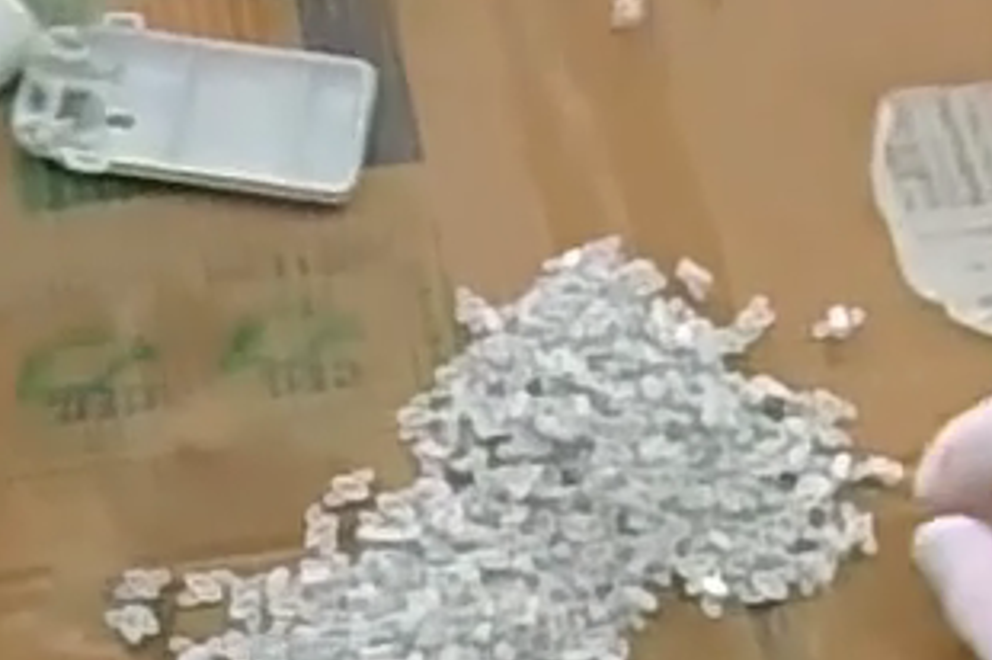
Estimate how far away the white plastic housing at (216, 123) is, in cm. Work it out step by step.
Opposite edges: (15, 87), (371, 133)
True size ≈ 10.1 cm
Apparent size = √((371 − 15)² + (133 − 87)²) = 359 px
Focal length ≈ 1960 px
Distance from the camera = focal length × true size ÷ apparent size = 1960 × 10.1 ÷ 359 = 55.1 cm
